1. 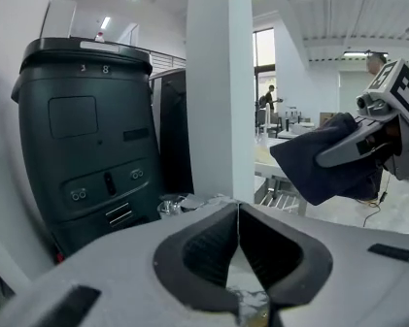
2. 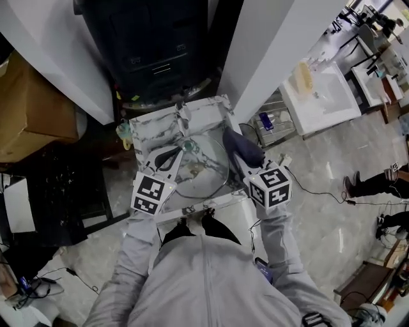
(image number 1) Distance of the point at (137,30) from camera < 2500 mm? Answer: No.
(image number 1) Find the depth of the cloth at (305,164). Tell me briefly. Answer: Close to 181 mm.
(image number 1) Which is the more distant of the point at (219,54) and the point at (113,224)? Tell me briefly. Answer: Farther: the point at (113,224)
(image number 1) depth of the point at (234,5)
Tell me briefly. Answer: Maybe 344 mm.
